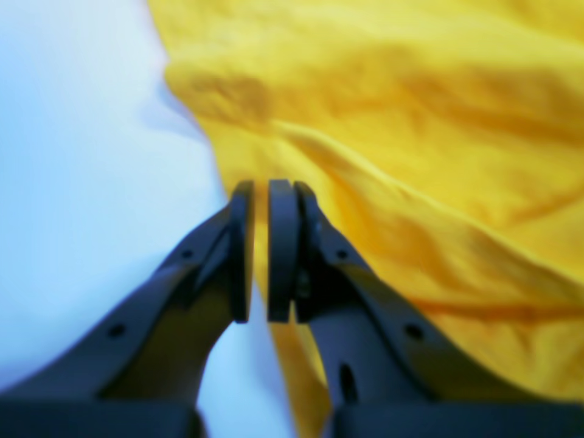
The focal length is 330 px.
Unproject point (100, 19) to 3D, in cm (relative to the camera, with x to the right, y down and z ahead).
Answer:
(-12.0, -12.6, 19.9)

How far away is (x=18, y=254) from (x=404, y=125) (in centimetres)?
24.2

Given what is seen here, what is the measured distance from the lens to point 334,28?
16.2cm

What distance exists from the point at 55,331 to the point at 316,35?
222mm

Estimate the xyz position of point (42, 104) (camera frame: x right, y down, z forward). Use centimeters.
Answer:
(-16.4, -7.5, 20.5)

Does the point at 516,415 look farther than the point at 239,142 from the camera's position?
No

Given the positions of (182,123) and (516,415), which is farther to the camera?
(182,123)

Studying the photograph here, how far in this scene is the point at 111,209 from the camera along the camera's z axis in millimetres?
185

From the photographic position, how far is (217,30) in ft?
0.593

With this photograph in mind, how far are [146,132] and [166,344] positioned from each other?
152 mm

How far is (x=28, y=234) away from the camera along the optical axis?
0.655 ft

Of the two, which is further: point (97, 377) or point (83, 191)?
point (83, 191)

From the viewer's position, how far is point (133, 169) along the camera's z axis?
0.183 meters

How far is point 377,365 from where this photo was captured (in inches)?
2.51

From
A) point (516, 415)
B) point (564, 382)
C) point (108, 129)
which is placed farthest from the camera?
point (108, 129)

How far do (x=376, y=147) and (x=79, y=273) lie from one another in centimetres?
18.0

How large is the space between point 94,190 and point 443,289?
0.625 feet

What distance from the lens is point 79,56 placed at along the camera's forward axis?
201mm

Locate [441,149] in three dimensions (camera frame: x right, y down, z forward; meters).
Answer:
(0.068, -0.032, 0.157)

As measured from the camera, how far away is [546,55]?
0.464 ft

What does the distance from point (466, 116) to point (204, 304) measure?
0.140 meters

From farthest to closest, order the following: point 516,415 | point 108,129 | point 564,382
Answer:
1. point 108,129
2. point 564,382
3. point 516,415

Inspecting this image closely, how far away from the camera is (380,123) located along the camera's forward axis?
0.160 meters
